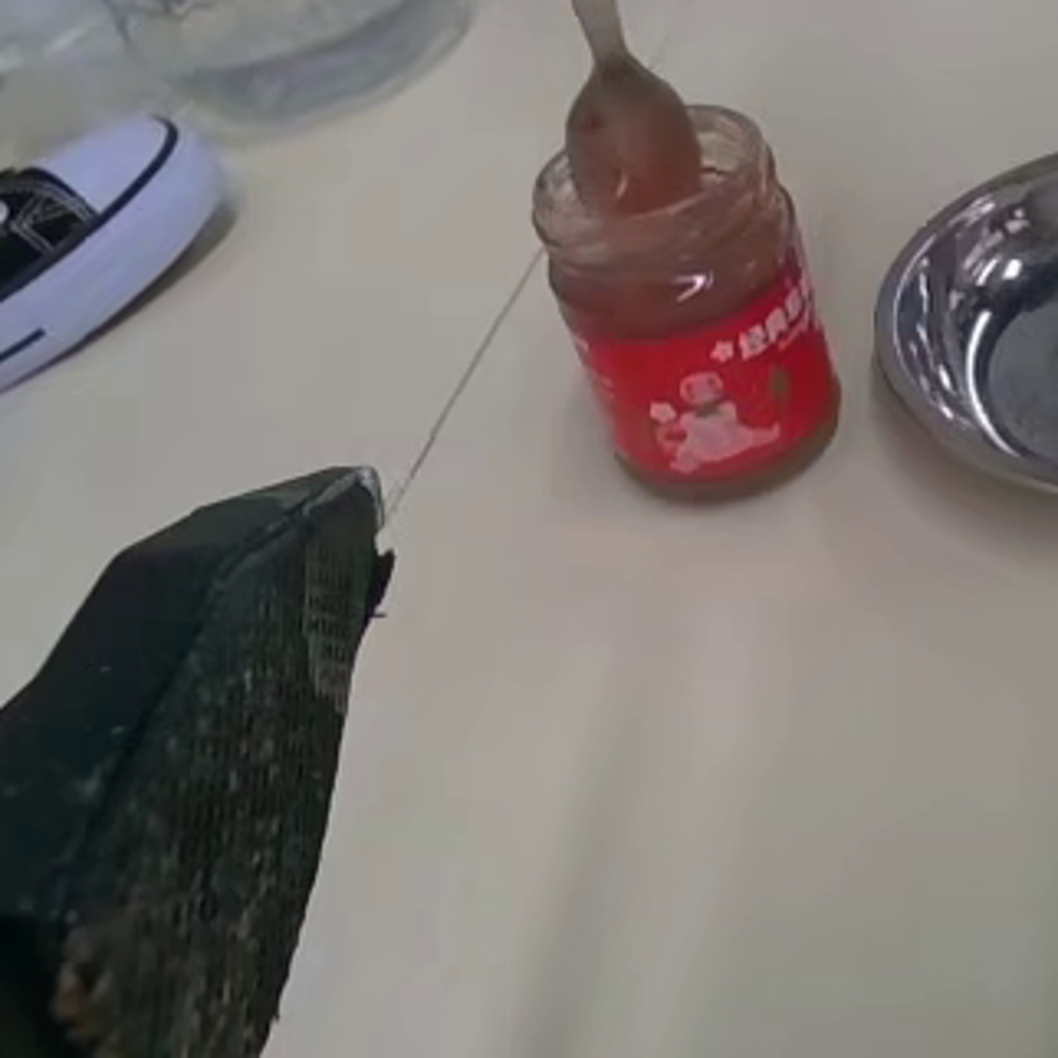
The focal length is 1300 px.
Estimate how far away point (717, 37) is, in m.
0.541
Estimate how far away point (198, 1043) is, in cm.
6.6
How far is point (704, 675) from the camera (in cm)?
27.8
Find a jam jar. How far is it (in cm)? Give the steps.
Location: (685, 300)
Edge pixels: (579, 352), (802, 273)
Size in the image = √((802 − 579)² + (352 − 273)²) = 237 px
Real size ≈ 5.4 cm
Distance from the camera = focal length × real size / size in the image = 1300 × 5.4 / 237 = 29.6 cm
